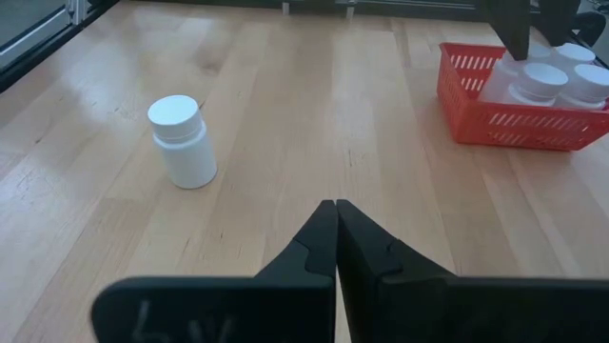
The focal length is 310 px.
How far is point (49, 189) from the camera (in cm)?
26.2
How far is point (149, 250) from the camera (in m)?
0.228
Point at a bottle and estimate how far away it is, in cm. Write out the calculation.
Position in the image: (181, 136)
Opposite edges: (165, 97), (201, 186)
Size in pixels = sqrt((201 - 165)^2 + (186 - 97)^2) = 96 px
Physical size ≈ 7.7 cm
Distance from the camera = focal length * physical size / size in pixels = 310 * 7.7 / 96 = 24.9 cm
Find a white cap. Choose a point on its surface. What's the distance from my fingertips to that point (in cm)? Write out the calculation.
Where the fingertips would meet: pixel (333, 226), depth ≈ 10.9 cm
White cap: pixel (174, 115), depth ≈ 22.4 cm
Ahead = object depth - fingertip depth = 22.4 - 10.9 = 11.5 cm
Right of the fingertips ≈ -10.4 cm
Down from the fingertips ≈ -6.0 cm
Total distance = sqrt(ahead^2 + right^2 + down^2) = sqrt(11.5^2 + (-10.4)^2 + (-6.0)^2) = 16.6 cm
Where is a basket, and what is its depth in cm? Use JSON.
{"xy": [485, 123], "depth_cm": 28.7}
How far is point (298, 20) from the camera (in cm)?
50.9
